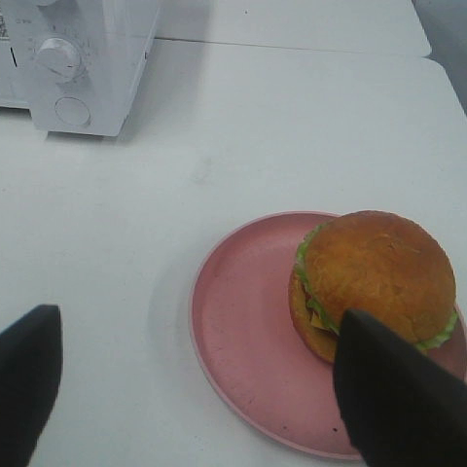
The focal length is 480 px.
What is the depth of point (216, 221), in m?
0.47
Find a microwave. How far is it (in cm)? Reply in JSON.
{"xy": [72, 58], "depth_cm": 44.0}
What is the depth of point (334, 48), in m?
0.67
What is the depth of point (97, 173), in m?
0.50
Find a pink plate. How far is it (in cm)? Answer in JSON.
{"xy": [241, 332], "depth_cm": 38.9}
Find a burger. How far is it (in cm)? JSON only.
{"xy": [374, 286], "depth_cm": 30.7}
